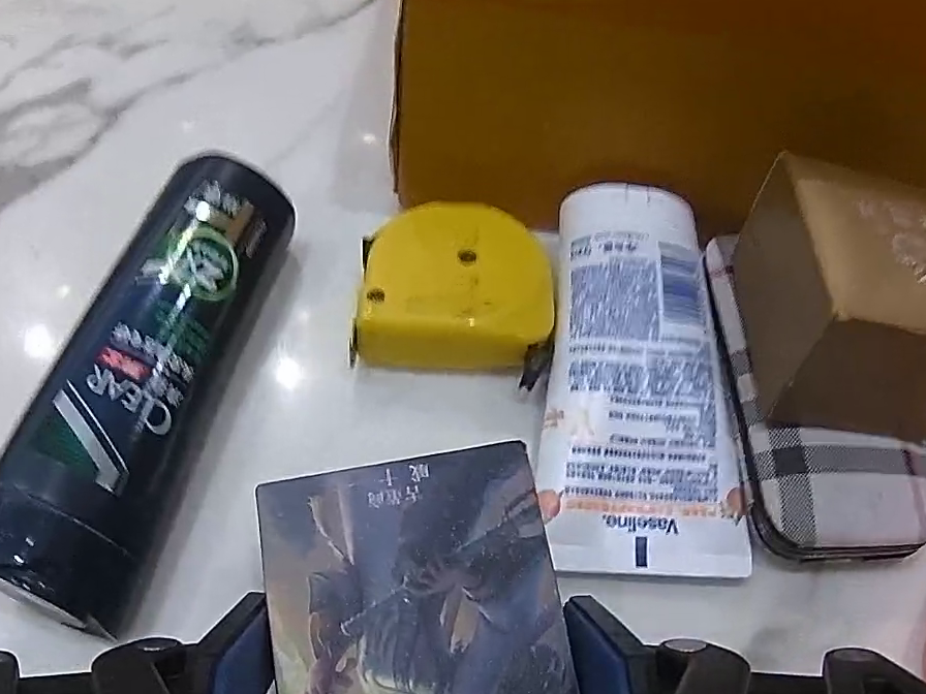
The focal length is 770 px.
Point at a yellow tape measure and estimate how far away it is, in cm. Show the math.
Location: (451, 286)
Edge pixels: (361, 283), (555, 291)
Size in pixels = √((555 - 361)² + (291 - 283)²) = 194 px
True size ≈ 5.2 cm
Depth = focal length · true size / size in pixels = 770 · 5.2 / 194 = 20.6 cm
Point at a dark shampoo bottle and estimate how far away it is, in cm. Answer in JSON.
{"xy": [135, 400], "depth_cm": 16.8}
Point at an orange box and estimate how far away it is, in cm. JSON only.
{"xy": [735, 49], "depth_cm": 17.2}
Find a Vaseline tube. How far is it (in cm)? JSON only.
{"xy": [637, 379], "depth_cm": 18.9}
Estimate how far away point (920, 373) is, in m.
0.158
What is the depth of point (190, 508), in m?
0.186
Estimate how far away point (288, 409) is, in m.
0.202
